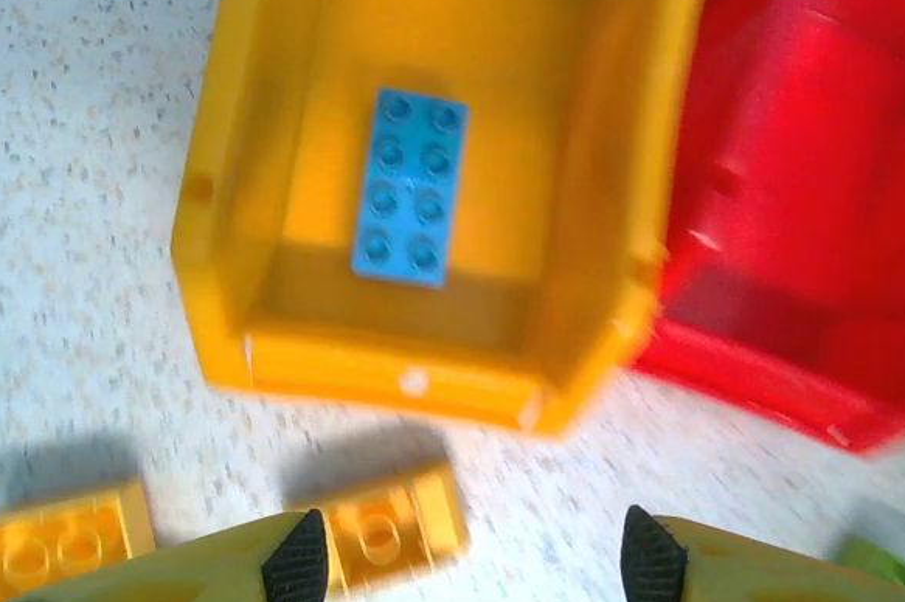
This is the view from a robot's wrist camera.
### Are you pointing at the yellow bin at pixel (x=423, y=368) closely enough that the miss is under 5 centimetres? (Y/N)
Y

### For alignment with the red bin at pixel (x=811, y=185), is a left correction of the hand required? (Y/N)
N

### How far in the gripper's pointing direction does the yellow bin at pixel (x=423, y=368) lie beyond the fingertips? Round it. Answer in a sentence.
Counting only the direction the gripper points, the yellow bin at pixel (x=423, y=368) is ahead of the jaw tips by 9 centimetres.

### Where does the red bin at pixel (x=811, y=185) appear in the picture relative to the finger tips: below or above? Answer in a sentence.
The red bin at pixel (x=811, y=185) appears above the finger tips in the picture.

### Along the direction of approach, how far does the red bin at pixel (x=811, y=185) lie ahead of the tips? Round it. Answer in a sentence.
Counting only the direction the gripper points, the red bin at pixel (x=811, y=185) is ahead of the jaw tips by 18 centimetres.

